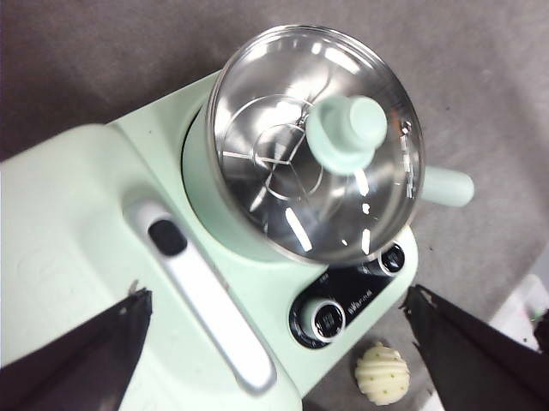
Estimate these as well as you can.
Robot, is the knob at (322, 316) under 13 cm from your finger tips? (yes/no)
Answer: No.
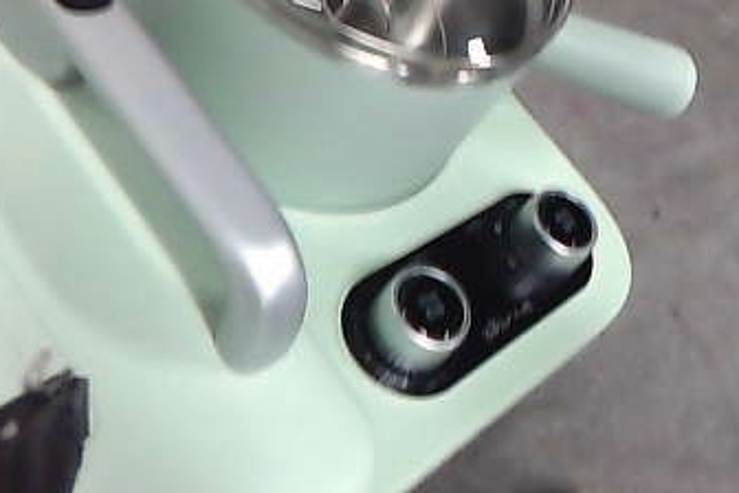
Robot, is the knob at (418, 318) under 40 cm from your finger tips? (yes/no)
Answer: Yes.
